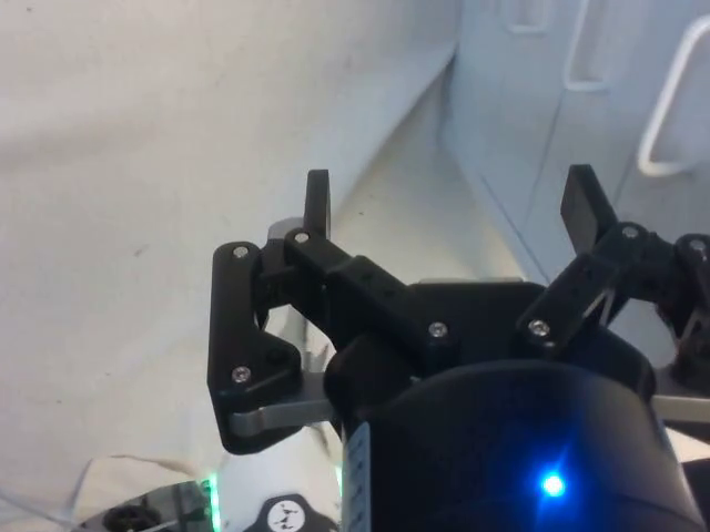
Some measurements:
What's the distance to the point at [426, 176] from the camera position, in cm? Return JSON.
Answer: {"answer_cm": 61.1}
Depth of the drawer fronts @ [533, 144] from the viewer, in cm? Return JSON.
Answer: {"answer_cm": 42.3}
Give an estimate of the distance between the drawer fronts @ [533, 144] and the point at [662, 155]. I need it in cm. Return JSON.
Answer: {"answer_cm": 14.2}
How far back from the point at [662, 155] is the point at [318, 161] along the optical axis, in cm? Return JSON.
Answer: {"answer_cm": 28.8}
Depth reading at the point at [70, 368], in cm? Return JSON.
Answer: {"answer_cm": 67.5}
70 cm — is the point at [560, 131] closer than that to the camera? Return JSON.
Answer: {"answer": true}
